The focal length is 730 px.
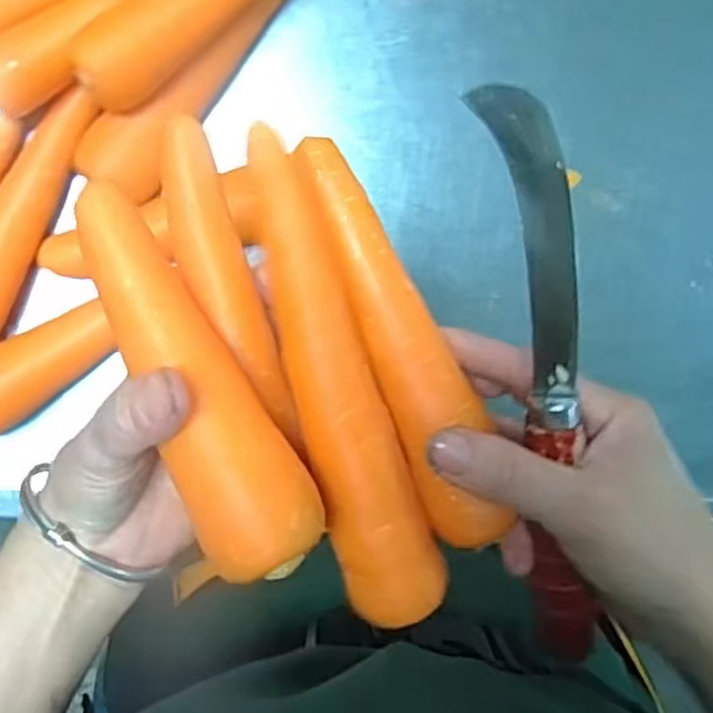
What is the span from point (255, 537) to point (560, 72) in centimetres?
38.1

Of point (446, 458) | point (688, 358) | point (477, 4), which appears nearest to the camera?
point (446, 458)

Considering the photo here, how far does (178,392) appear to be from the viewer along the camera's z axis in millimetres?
213

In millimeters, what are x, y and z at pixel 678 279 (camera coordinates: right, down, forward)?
(213, -54, 511)

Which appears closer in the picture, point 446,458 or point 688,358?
point 446,458

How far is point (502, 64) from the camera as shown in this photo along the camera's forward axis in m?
0.465

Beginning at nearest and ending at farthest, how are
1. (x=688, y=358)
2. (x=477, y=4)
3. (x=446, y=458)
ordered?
(x=446, y=458), (x=477, y=4), (x=688, y=358)

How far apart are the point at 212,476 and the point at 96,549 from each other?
0.078 meters

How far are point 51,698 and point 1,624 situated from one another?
0.115 ft

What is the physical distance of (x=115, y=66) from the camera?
13.74 inches

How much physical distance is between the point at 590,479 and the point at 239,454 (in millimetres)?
118

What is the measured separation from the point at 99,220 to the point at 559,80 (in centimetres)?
34.4

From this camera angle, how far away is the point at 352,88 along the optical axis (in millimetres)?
448

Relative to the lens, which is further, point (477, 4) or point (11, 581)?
point (477, 4)

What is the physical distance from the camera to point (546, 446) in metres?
0.271

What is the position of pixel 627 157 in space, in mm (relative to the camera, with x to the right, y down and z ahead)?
(175, -133, 491)

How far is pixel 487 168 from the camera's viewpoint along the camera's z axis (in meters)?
0.474

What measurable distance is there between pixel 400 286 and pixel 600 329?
0.276 meters

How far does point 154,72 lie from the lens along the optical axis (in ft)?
1.167

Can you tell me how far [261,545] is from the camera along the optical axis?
23.0 centimetres

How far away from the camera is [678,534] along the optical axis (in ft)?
0.837

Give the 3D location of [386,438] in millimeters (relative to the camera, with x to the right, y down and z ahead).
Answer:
(9, 29, 270)
